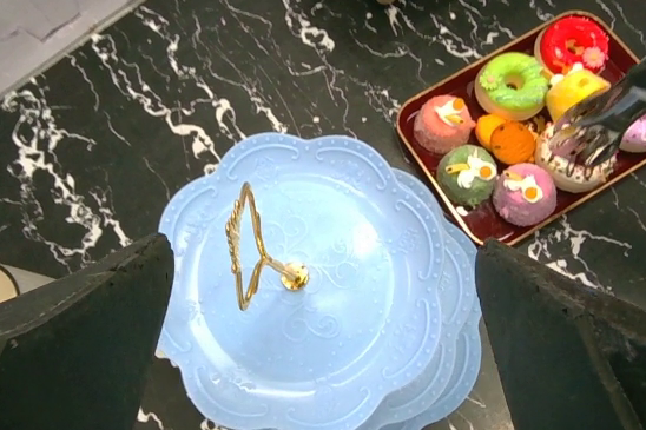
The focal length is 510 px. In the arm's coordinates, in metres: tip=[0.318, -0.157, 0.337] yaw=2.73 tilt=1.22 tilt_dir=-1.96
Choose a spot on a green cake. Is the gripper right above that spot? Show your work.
Green cake: pixel (466, 170)
Spot straight below the gripper: (340, 293)
Offset right in the image ≈ 0.106 m
Offset up in the image ≈ 0.128 m
Image right, in the arm's axes = (cos(yaw), sin(yaw)) = (cos(2.73), sin(2.73)) = (-0.916, 0.400)
Image up, in the arm's axes = (-sin(yaw), cos(yaw)) = (-0.400, -0.916)
Move = offset right × image right + offset up × image up = 0.106 × (-0.916, 0.400) + 0.128 × (-0.400, -0.916) = (-0.148, -0.075) m
New position = tip + move = (0.318, -0.157) + (-0.148, -0.075) = (0.170, -0.232) m
Distance to move = √((-0.148)² + (-0.075)²) = 0.166 m
Lined up (within 0.02 m)? 0.166 ≥ 0.02, so no
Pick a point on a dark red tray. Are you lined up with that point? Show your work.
Dark red tray: pixel (483, 224)
Spot straight below the gripper: (340, 293)
Offset right in the image ≈ 0.125 m
Offset up in the image ≈ 0.087 m
Image right, in the arm's axes = (cos(yaw), sin(yaw)) = (cos(2.73), sin(2.73)) = (-0.916, 0.400)
Image up, in the arm's axes = (-sin(yaw), cos(yaw)) = (-0.400, -0.916)
Move = offset right × image right + offset up × image up = 0.125 × (-0.916, 0.400) + 0.087 × (-0.400, -0.916) = (-0.149, -0.030) m
New position = tip + move = (0.318, -0.157) + (-0.149, -0.030) = (0.169, -0.187) m
Distance to move = √((-0.149)² + (-0.030)²) = 0.152 m
Lined up (within 0.02 m)? 0.152 ≥ 0.02, so no
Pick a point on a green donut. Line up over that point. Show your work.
Green donut: pixel (511, 75)
Spot straight below the gripper: (340, 293)
Offset right in the image ≈ 0.160 m
Offset up in the image ≈ 0.229 m
Image right, in the arm's axes = (cos(yaw), sin(yaw)) = (cos(2.73), sin(2.73)) = (-0.916, 0.400)
Image up, in the arm's axes = (-sin(yaw), cos(yaw)) = (-0.400, -0.916)
Move = offset right × image right + offset up × image up = 0.160 × (-0.916, 0.400) + 0.229 × (-0.400, -0.916) = (-0.238, -0.146) m
New position = tip + move = (0.318, -0.157) + (-0.238, -0.146) = (0.080, -0.303) m
Distance to move = √((-0.238)² + (-0.146)²) = 0.279 m
Lined up already (within 0.02 m)? 0.279 ≥ 0.02, so no
